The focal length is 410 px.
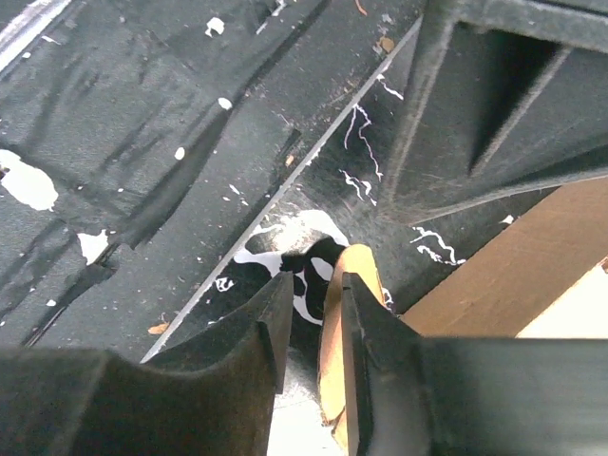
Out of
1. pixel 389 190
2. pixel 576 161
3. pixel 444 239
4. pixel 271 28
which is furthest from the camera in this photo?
pixel 444 239

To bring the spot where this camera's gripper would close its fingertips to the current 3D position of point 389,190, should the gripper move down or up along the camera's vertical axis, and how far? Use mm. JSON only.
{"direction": "up", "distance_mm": 30}

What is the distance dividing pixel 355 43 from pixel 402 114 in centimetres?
10.3

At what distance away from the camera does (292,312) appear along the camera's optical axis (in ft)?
0.56

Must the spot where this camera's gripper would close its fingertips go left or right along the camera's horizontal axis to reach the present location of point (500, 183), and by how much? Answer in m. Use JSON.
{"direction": "right", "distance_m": 0.051}

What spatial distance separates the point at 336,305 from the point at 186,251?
0.222 ft

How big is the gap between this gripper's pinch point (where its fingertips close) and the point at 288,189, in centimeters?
4.4

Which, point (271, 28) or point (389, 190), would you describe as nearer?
point (389, 190)

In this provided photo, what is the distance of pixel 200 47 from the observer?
0.17m

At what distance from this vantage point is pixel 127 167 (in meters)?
0.16

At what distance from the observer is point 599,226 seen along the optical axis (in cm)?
15.8

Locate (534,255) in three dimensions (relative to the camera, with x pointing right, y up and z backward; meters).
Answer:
(0.098, -0.012, -0.167)

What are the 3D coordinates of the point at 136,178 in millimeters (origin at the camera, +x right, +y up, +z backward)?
(-64, 19, -163)

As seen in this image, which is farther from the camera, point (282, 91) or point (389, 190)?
point (282, 91)

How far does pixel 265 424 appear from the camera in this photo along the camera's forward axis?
0.349ft

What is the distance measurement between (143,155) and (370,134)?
0.307 feet

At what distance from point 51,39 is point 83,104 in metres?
0.02

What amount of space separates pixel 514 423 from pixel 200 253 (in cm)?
15.8

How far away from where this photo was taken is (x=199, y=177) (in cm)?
17.6

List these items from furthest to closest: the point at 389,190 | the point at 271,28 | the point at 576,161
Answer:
1. the point at 271,28
2. the point at 389,190
3. the point at 576,161

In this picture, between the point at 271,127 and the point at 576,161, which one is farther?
the point at 271,127

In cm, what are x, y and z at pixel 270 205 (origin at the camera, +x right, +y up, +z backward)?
(-1.4, 0.9, -17.4)

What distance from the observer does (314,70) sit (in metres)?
0.18

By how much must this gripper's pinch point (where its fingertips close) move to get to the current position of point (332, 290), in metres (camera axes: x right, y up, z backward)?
(0.007, -0.004, -0.007)

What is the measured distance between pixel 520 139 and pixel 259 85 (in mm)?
114

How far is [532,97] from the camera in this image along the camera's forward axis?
3.24 inches

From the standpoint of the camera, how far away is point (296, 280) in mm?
176
